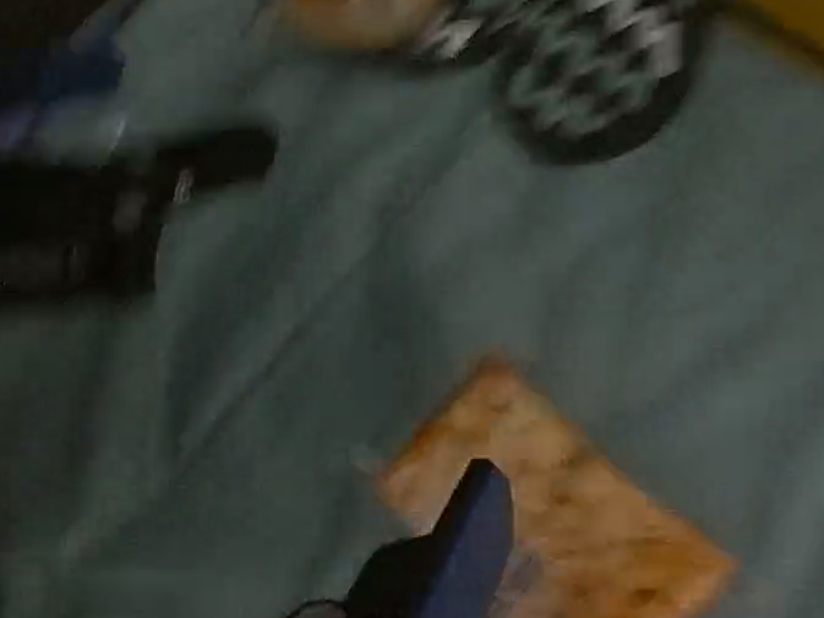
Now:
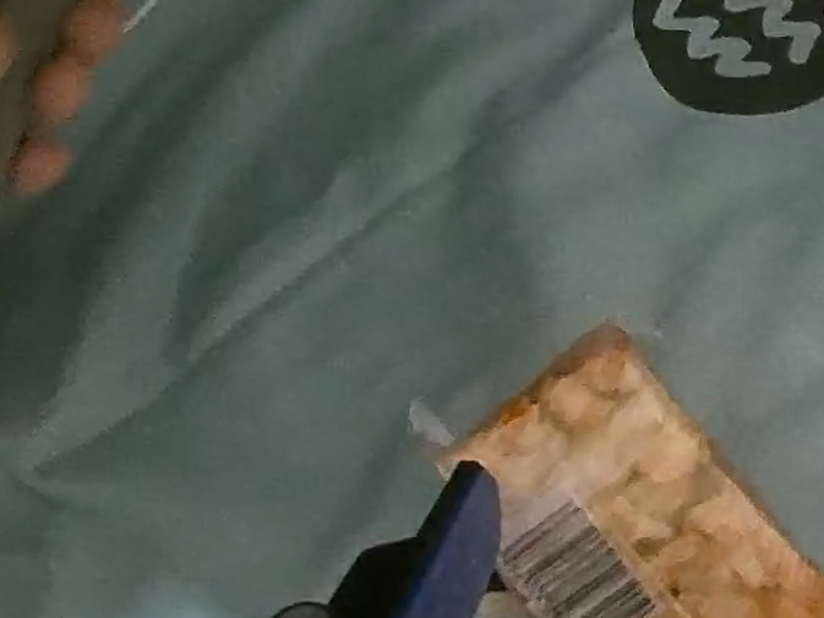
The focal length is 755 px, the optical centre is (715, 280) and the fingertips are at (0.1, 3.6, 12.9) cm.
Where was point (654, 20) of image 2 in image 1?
[511, 98]
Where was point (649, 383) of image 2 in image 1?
[524, 394]
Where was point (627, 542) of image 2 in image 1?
[522, 520]
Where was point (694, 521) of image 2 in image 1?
[570, 495]
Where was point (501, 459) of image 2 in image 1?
[423, 470]
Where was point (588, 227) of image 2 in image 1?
[476, 283]
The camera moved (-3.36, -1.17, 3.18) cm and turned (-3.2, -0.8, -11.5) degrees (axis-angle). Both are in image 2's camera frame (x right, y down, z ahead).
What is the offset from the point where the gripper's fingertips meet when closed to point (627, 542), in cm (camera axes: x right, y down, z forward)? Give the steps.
Same point in image 1: (522, 520)
Lens distortion: too large to triangulate
Estimated depth ≈ 12.9 cm
Right of the camera ≈ -1.6 cm
Down from the camera ≈ 4.7 cm
From the fingertips = (right, down, depth) - fingertips = (-1.6, 4.7, 12.9) - (0.1, 3.6, 12.9) = (-1.7, 1.1, 0.0) cm
Is that point where the fingertips would close? maybe
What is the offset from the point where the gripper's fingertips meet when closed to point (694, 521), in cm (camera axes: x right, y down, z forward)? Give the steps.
Same point in image 1: (570, 495)
Lens distortion: small
Without the rotation = (570, 495) rotated by (3.2, 0.8, 11.5) degrees = (548, 418)
Disparity in x = 548 - 694 = -146 px
Pixels from centre = 548 - 715 = -167 px
Depth = (focal length * move right - pixels from centre * move ahead) / disparity = (755 * (-3.36) - (-167) * 3.18) / (-146) = (-2536.8 - (-531.06)) / (-146) = -2005.74 / (-146) = 13.7 cm
Right of the camera ≈ -0.4 cm
Down from the camera ≈ 4.6 cm
From the fingertips = (right, down, depth) - fingertips = (-0.4, 4.6, 13.7) - (0.1, 3.6, 12.9) = (-0.5, 1.0, 0.8) cm
Is that point where the fingertips would close? maybe
